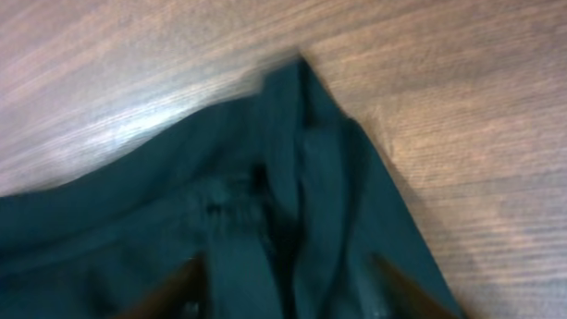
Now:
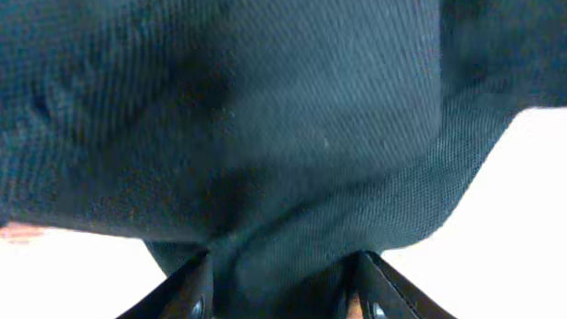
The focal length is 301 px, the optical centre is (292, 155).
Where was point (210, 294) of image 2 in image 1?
on the gripper
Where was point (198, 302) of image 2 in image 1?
on the gripper
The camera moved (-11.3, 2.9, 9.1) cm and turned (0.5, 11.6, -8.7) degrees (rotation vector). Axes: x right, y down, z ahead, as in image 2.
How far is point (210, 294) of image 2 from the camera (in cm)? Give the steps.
In image 1: it moves with the camera, so can't triangulate
Depth by eye ≈ 8.9 cm
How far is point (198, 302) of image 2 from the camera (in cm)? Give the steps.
In image 1: it moves with the camera, so can't triangulate
Depth by eye ≈ 7.8 cm
